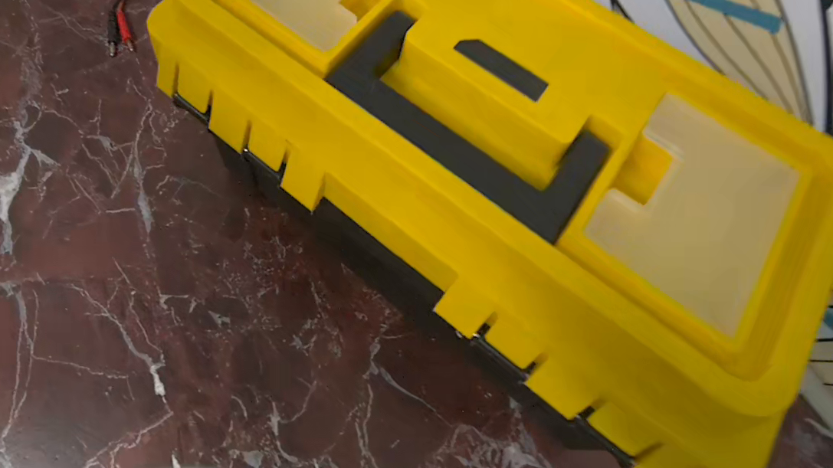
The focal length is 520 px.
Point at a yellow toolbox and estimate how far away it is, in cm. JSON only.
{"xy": [623, 219], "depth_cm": 22.8}
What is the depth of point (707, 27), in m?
0.373
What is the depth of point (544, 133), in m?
0.245
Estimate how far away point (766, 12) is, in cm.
33.6
